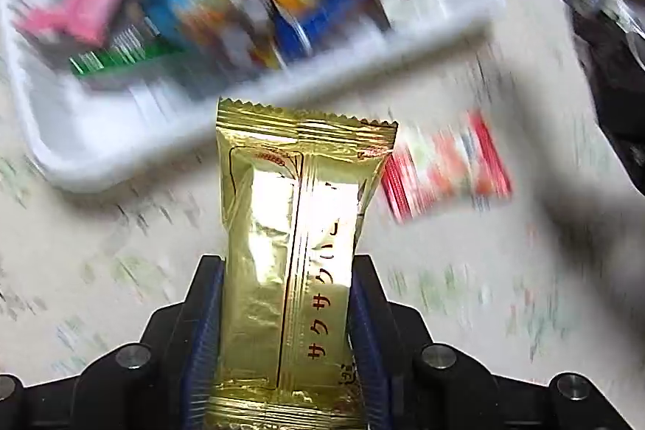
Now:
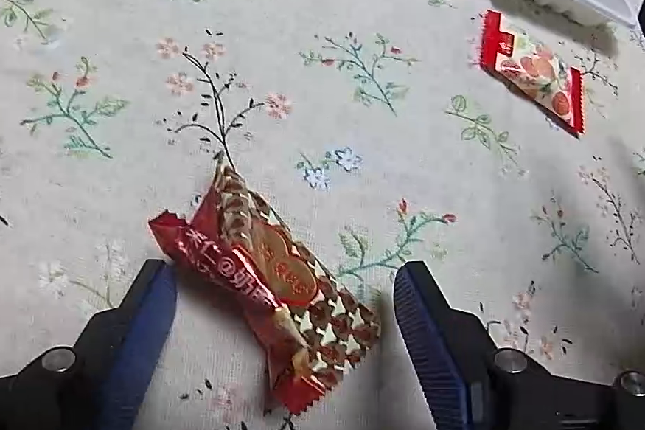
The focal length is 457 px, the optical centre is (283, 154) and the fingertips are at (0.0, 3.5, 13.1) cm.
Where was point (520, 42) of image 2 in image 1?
[418, 153]
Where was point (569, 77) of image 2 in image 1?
[476, 141]
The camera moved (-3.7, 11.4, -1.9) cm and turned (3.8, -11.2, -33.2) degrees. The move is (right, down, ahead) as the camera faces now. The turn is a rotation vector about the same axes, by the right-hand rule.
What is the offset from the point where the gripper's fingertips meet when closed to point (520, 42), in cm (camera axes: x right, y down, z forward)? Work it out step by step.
In image 1: (418, 153)
Lens distortion: large, but it has little effect on this depth
Corrected for the turn = (418, 153) rotated by (-3.8, 11.2, 33.2) degrees = (486, 290)
Parallax in y = 290 − 42 = 248 px
Pixels from centre = 290 − 154 = 136 px
Depth = (focal length × move down − pixels from centre × move ahead) ÷ parallax = (457 × 11.4 − 136 × (-1.9)) ÷ 248 = (5209.8 − (-258.4)) ÷ 248 = 5468.2 ÷ 248 = 22.0 cm
Right of the camera ≈ 12.9 cm
Down from the camera ≈ -6.2 cm
Offset = (right, down, depth) − fingertips = (12.9, -6.2, 22.0) − (0.0, 3.5, 13.1) = (12.9, -9.7, 8.9) cm
Would the fingertips close on that exact spot? no
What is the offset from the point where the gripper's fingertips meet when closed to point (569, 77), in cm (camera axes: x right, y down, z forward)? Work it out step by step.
In image 1: (476, 141)
Lens distortion: too large to triangulate
Depth ≈ 21.1 cm
Right of the camera ≈ 15.6 cm
Down from the camera ≈ -4.2 cm
Offset = (right, down, depth) − fingertips = (15.6, -4.2, 21.1) − (0.0, 3.5, 13.1) = (15.6, -7.7, 8.0) cm
Would the fingertips close on that exact spot? no
